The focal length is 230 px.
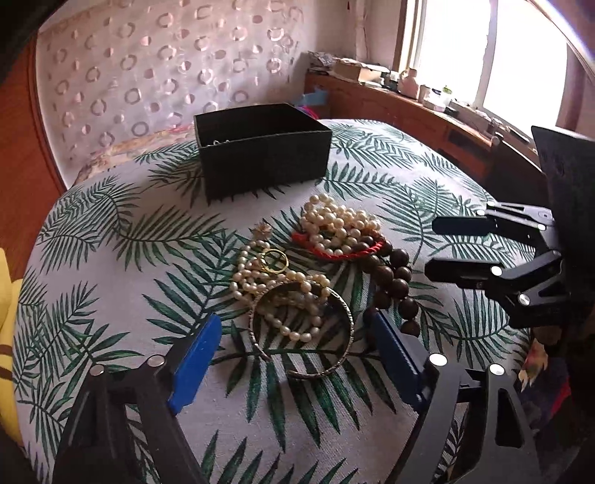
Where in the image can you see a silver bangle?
(301, 329)

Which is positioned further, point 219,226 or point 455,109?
point 455,109

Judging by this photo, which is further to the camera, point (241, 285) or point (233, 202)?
point (233, 202)

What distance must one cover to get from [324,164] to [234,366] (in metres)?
0.203

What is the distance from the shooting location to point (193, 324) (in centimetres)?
12.8

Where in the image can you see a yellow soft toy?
[5,335]

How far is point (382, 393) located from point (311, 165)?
0.208m

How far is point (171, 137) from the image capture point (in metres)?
1.012

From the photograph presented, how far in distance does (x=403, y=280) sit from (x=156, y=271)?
0.175 metres

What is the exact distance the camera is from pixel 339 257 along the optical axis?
0.499ft

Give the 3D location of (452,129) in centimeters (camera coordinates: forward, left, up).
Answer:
(91.5, -86.1, 69.0)

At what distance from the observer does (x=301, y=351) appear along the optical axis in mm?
124

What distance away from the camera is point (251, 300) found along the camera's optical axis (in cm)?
14.2

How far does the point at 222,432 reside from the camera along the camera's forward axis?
0.088 metres

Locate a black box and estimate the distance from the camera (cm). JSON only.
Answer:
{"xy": [260, 150], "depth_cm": 18.5}

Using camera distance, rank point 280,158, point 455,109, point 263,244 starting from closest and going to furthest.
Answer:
point 263,244 < point 280,158 < point 455,109

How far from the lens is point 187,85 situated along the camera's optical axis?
1354 millimetres

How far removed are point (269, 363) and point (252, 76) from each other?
2199mm

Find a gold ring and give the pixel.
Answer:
(274, 260)

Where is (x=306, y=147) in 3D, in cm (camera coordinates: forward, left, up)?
(20.2, -0.9, 10.1)

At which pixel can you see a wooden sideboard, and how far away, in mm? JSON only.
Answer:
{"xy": [409, 111], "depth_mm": 1100}

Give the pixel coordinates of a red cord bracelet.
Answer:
[336, 253]

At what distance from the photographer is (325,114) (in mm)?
1680
